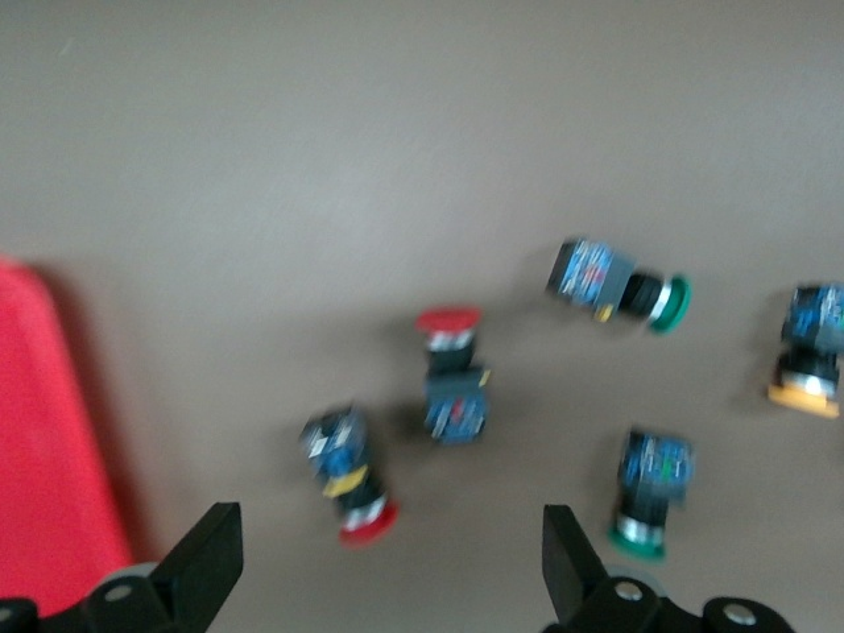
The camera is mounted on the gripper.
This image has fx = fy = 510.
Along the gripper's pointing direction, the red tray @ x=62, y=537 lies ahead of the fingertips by 16.1cm.
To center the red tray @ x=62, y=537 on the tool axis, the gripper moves 22.9cm to the left and 9.4cm down.
